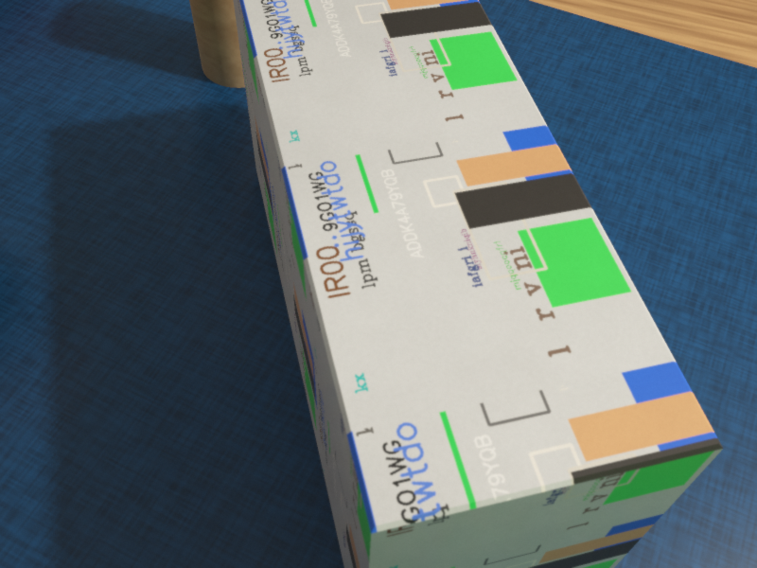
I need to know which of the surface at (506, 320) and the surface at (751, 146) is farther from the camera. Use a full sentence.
From the camera's viewpoint, the farther of the surface at (506, 320) and the surface at (751, 146) is the surface at (751, 146).
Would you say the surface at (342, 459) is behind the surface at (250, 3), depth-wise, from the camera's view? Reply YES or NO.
NO
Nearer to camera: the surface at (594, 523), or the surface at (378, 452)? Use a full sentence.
Comparing how far the surface at (594, 523) and the surface at (378, 452) are from the camera, the nearer is the surface at (378, 452).
